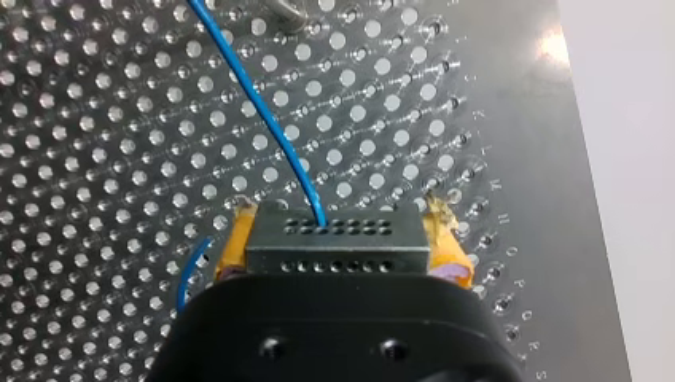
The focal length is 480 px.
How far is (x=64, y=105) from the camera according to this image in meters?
0.296

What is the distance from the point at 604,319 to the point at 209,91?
281mm

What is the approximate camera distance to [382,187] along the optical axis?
11.61 inches

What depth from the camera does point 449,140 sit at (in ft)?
0.944

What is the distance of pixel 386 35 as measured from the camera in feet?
0.901

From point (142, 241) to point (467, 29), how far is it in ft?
0.782

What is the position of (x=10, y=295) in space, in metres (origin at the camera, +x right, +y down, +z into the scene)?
(-0.225, 0.062, 0.328)

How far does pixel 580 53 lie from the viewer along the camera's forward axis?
28.2 centimetres

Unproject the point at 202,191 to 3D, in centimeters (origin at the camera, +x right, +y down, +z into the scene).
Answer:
(-8.5, -0.8, 29.9)

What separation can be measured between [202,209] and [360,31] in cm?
14.4

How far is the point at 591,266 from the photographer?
297 mm

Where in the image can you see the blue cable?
[263,112]

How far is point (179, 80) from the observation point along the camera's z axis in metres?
0.286

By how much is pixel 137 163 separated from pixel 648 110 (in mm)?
312

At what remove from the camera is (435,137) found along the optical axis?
28.6 centimetres

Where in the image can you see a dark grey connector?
(333,237)
